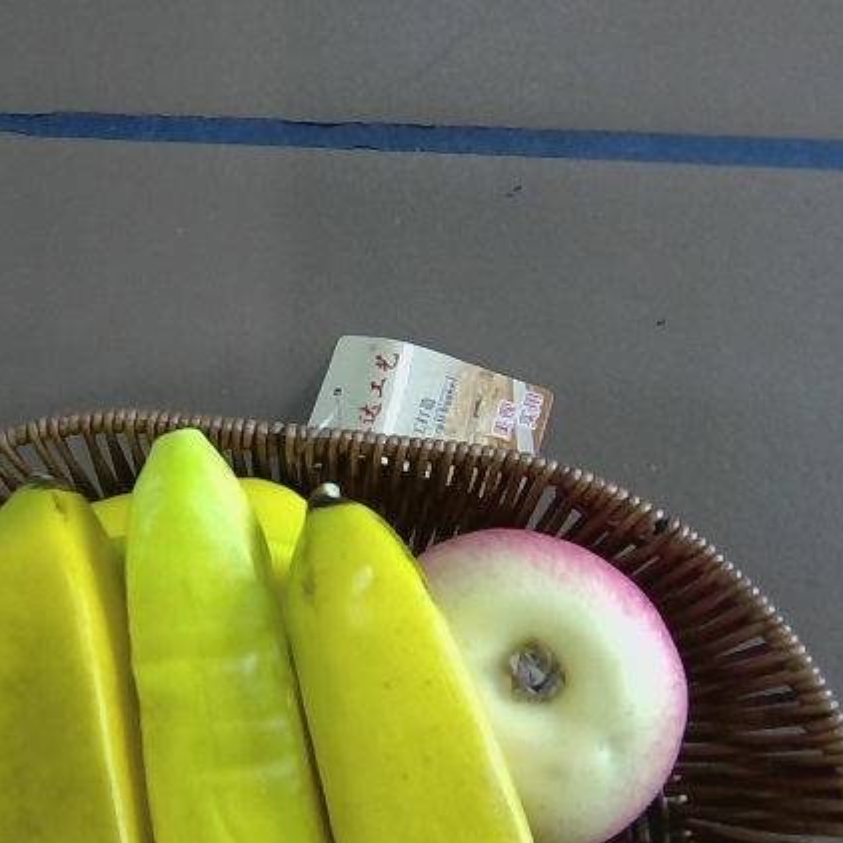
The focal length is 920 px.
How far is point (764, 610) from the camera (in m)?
0.239
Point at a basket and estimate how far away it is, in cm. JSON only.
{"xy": [768, 798], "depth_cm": 24.7}
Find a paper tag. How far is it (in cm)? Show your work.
Pixel: (398, 388)
Opposite edges: (327, 379), (549, 406)
Size in pixels = sqrt((549 - 327)**2 + (406 - 379)**2) = 224 px
Physical size ~ 7.2 cm
Distance from the camera = focal length * physical size / size in pixels = 920 * 7.2 / 224 = 29.6 cm
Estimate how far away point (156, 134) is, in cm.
33.2
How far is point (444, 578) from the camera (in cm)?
22.4
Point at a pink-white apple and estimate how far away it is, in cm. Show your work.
Pixel: (572, 654)
Opposite edges: (516, 529), (635, 816)
Size in pixels = sqrt((635 - 516)**2 + (816 - 529)**2) = 311 px
Physical size ~ 7.2 cm
Distance from the camera = focal length * physical size / size in pixels = 920 * 7.2 / 311 = 21.3 cm
